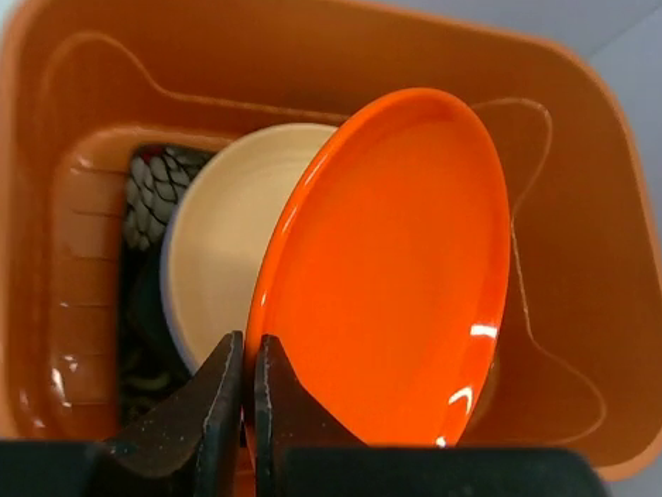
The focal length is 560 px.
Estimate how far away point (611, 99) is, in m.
0.365
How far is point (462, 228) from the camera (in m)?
0.229
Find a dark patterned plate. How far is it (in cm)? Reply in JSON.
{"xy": [154, 187], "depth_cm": 35.9}
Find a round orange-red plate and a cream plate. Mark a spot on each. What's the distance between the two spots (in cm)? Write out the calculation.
Round orange-red plate: at (387, 271), depth ≈ 20.1 cm
Cream plate: at (225, 242), depth ≈ 33.9 cm
Difference across the image ≈ 7.4 cm
Depth difference = 33.9 - 20.1 = 13.8 cm
Total distance = √(difference across the image² + depth difference²) = √(7.4² + 13.8²) = 15.7 cm
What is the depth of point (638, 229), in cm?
35.6
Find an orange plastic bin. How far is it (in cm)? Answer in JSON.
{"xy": [35, 124], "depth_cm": 28.1}
